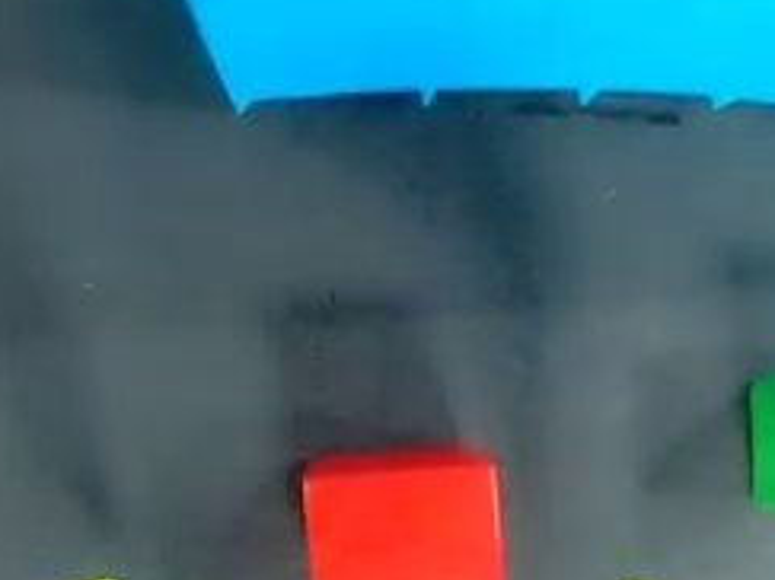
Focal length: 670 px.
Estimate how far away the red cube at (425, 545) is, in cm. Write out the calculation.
Actual size ≈ 2.9 cm
Endpoints: (311, 555), (498, 540)
Apparent size = sqrt((498 - 311)^2 + (555 - 540)^2) = 188 px
Distance = focal length * actual size / apparent size = 670 * 2.9 / 188 = 10.3 cm
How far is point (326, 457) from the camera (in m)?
0.126
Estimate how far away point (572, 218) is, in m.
0.129
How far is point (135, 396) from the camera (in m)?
0.123
